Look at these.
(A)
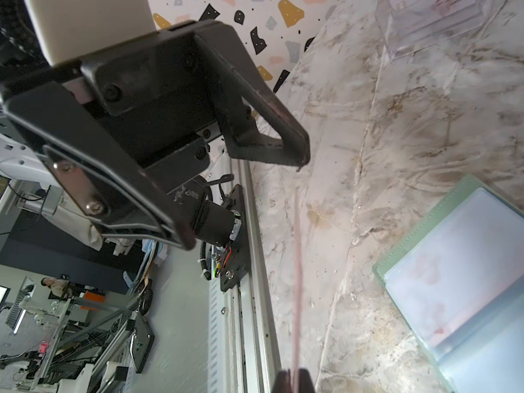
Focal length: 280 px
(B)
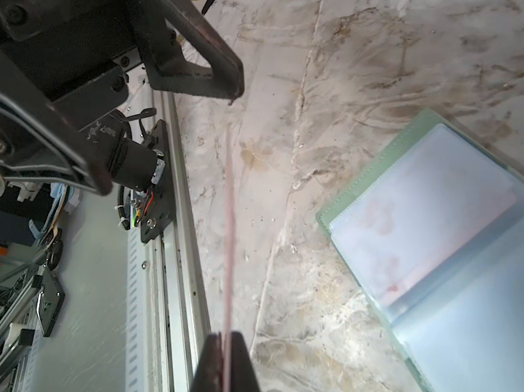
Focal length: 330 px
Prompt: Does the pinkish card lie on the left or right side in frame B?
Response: right

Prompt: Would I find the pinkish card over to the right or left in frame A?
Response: right

